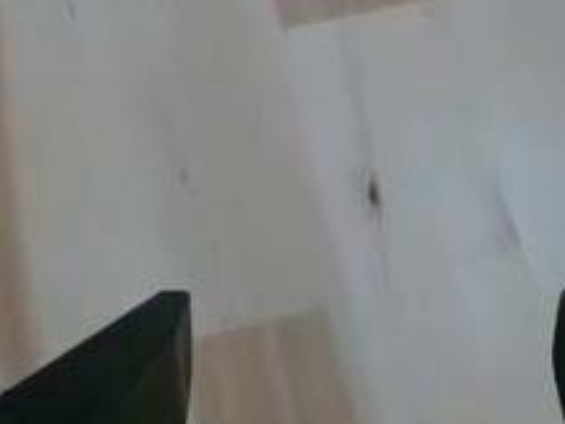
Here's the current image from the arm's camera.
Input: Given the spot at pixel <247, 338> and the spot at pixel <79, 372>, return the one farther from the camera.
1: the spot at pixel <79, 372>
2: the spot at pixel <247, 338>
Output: 2: the spot at pixel <247, 338>
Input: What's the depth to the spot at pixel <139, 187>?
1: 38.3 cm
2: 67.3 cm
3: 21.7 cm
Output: 3: 21.7 cm
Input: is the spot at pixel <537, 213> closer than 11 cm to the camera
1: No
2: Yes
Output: 1: No
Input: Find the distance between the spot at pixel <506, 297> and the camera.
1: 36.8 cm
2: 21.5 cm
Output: 2: 21.5 cm
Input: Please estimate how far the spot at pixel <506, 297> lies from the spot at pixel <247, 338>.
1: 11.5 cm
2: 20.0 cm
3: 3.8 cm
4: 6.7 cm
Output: 4: 6.7 cm
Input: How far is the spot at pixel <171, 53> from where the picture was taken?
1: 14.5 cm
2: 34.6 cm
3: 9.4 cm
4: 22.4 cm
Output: 4: 22.4 cm
